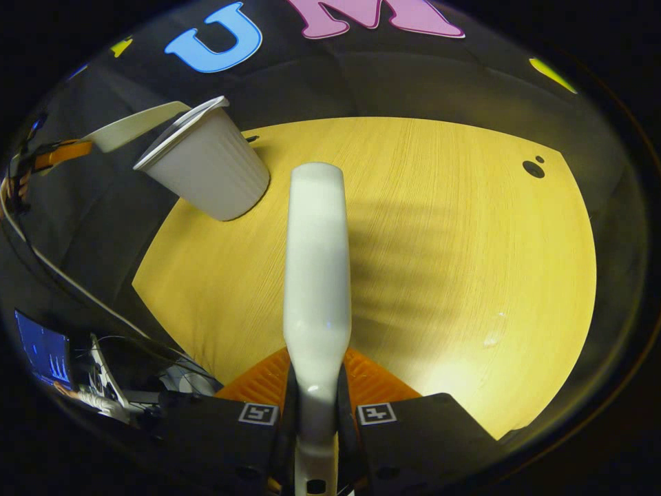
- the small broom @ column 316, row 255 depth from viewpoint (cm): 10.6
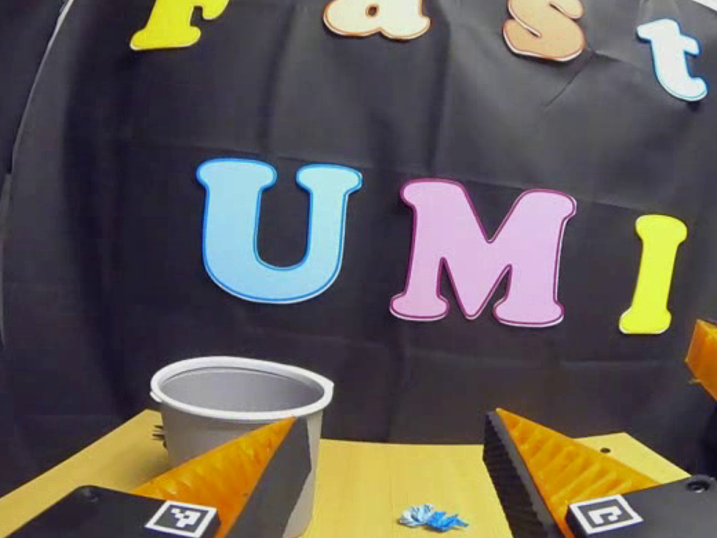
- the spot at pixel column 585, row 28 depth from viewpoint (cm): 77.4
